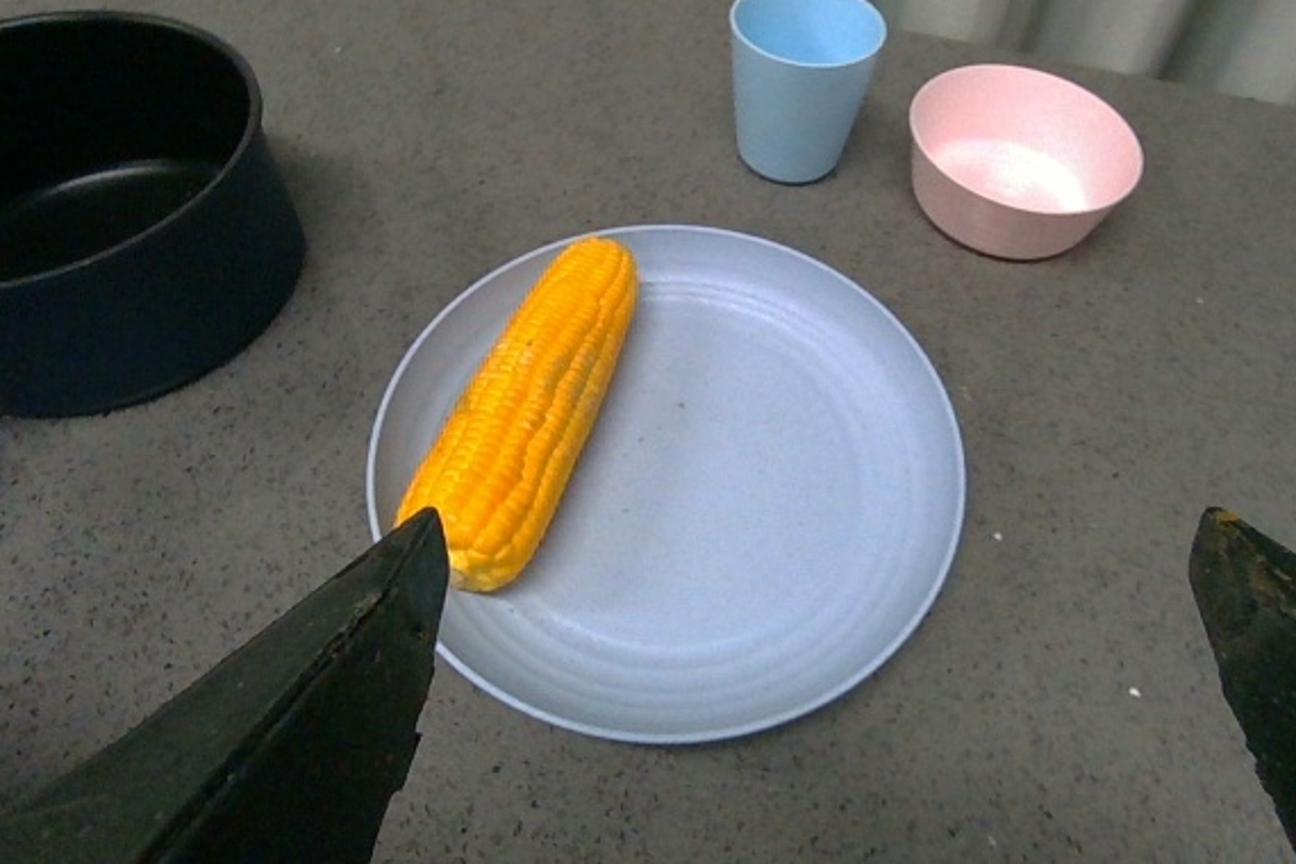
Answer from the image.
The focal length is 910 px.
Operator: width of the bowl at 1024,160?
a: 81 mm
b: 117 mm
Robot: b
Operator: how far away is the plate from the camera in this shot
a: 1486 mm
b: 713 mm
c: 342 mm
d: 164 mm
Robot: c
Operator: how far the plate at 751,544 from the corn at 496,467
a: 52 mm
b: 195 mm
c: 101 mm
Robot: c
Operator: Which is nearer in depth, the bowl at 1024,160 or the corn?
a: the corn
b: the bowl
Robot: a
